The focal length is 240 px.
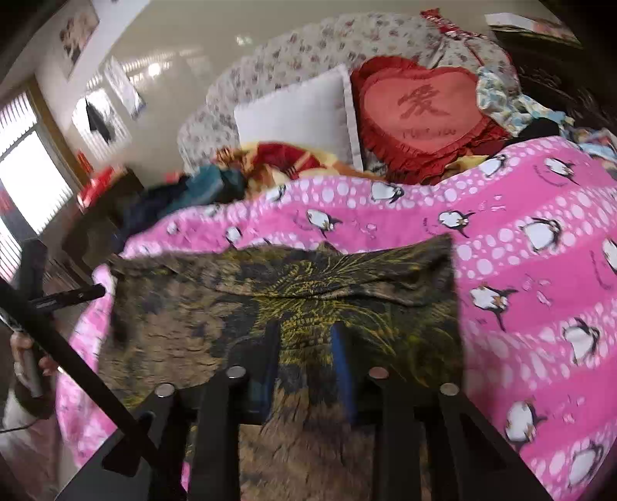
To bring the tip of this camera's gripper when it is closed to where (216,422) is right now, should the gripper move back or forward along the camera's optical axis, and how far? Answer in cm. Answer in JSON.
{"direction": "back", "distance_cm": 7.6}

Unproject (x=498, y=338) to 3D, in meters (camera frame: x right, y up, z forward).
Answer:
(0.149, -0.056, 0.131)

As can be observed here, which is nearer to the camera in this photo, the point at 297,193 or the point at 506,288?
the point at 506,288

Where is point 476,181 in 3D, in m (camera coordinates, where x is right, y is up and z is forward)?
(0.247, 0.120, 0.258)

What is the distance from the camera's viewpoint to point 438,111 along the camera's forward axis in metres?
0.39

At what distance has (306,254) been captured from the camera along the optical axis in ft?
0.86

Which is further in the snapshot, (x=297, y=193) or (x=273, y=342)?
(x=297, y=193)

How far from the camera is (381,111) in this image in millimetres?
485

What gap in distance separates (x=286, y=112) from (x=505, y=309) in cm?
65.9

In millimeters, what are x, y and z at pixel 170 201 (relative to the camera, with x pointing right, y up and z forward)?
(-393, 187, 597)

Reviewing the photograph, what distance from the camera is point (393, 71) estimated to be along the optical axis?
451mm

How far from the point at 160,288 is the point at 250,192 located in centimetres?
42.6

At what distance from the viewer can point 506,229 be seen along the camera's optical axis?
20.0 centimetres

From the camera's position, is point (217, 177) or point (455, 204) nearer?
point (455, 204)

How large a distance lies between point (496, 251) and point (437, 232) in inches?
3.41

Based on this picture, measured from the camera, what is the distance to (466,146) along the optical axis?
358mm

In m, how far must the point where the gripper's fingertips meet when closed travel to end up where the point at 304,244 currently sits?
0.18

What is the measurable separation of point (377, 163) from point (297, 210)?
0.36 m

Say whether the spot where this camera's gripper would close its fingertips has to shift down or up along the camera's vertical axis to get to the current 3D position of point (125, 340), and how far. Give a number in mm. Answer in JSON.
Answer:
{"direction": "down", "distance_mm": 68}

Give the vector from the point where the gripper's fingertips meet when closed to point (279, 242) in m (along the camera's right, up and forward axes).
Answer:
(-0.035, 0.067, 0.189)

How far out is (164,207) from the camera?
584 millimetres

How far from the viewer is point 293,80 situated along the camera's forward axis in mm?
568

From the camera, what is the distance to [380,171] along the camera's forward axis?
57.3cm

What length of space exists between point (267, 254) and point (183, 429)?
9.02 inches

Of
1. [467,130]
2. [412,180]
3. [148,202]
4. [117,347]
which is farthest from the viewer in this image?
[148,202]

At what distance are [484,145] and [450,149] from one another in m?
0.08

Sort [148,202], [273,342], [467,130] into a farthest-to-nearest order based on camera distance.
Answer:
[148,202], [467,130], [273,342]
